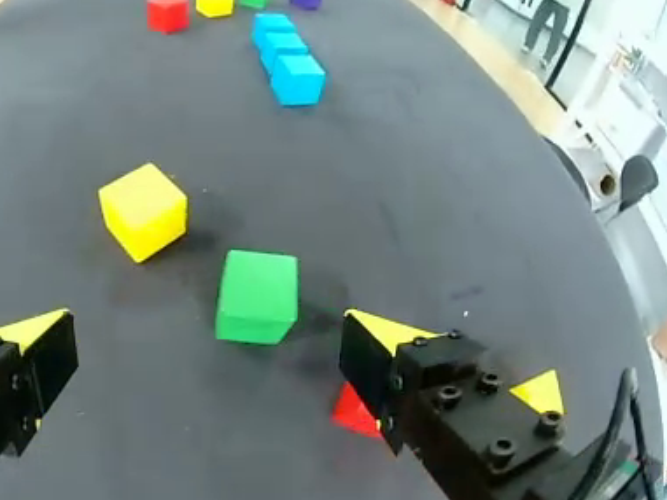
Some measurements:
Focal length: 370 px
estimated 3D distance, the spot at pixel column 195, row 35 to the spot at pixel column 198, row 189 = 20.4 cm
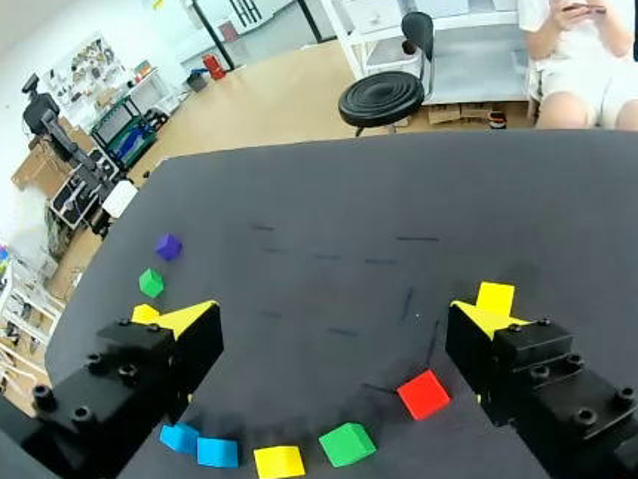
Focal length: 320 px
estimated 3D distance, the spot at pixel column 269, row 420 to the spot at pixel column 260, row 433 = 1.8 cm
